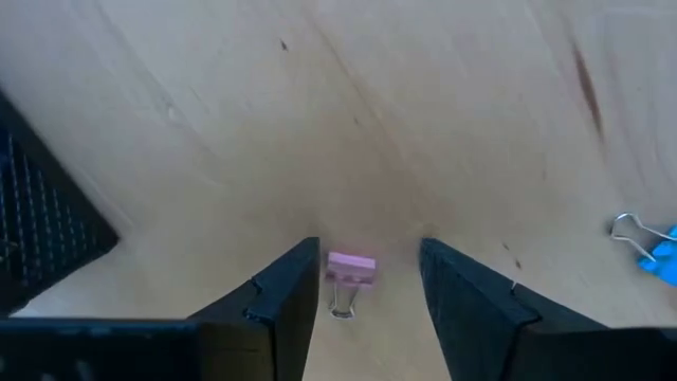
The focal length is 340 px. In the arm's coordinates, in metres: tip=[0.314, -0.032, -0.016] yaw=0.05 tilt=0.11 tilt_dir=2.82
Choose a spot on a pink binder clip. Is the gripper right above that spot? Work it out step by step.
Pink binder clip: pixel (347, 272)
Going straight down, the gripper lands at: (373, 253)
Error right in the picture ≈ -0.008 m
Error up in the picture ≈ -0.005 m
Picture right, in the arm's axes = (cos(yaw), sin(yaw)) = (cos(0.05), sin(0.05)) = (0.999, 0.050)
Picture up, in the arm's axes = (-sin(yaw), cos(yaw)) = (-0.050, 0.999)
Move = error right × picture right + error up × picture up = -0.008 × (0.999, 0.050) + (-0.005) × (-0.050, 0.999) = (-0.008, -0.005) m
Target = tip + move = (0.314, -0.032) + (-0.008, -0.005) = (0.306, -0.037) m
Length of the move = √((-0.008)² + (-0.005)²) = 0.009 m
Lined up (within 0.02 m)? 0.009 < 0.02, so yes
